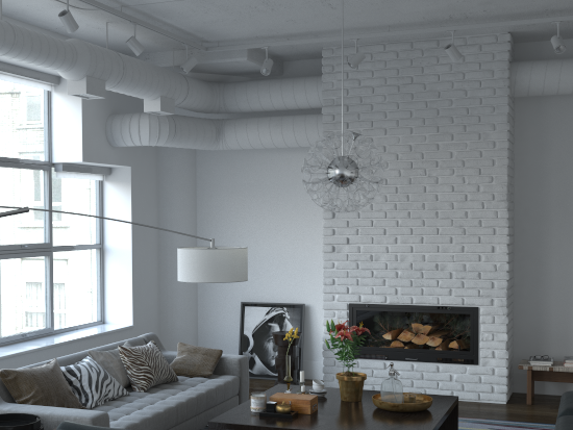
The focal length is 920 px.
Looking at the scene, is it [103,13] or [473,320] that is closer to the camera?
[103,13]

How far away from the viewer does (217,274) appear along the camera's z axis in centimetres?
542

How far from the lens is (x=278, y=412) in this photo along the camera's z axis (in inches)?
226

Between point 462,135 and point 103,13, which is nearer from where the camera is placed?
point 103,13

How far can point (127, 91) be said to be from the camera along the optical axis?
7596 mm

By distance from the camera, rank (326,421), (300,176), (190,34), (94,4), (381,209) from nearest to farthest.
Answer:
(326,421)
(94,4)
(190,34)
(381,209)
(300,176)

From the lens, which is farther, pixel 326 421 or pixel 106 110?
pixel 106 110

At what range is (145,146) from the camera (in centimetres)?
933

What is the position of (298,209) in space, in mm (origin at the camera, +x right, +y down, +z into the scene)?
(116, -51, 9429)

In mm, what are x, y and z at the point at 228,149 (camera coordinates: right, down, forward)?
(-582, -656, 9271)

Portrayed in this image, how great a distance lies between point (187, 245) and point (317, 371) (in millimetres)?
1874

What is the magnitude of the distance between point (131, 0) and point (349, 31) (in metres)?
2.14

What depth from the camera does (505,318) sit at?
8229mm

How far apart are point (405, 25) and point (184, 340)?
3961 millimetres

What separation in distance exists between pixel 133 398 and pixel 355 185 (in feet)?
6.89

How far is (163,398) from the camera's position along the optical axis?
6336 mm

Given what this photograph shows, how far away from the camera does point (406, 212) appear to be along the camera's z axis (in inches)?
334

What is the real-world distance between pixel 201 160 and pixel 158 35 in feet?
6.65

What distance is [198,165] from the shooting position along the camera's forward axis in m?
9.77

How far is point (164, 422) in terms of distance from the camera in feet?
19.4

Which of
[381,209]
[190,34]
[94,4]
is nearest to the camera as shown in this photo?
[94,4]

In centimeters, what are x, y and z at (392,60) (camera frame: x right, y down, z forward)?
(94, -139, 854)

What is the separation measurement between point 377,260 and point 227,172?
78.9 inches
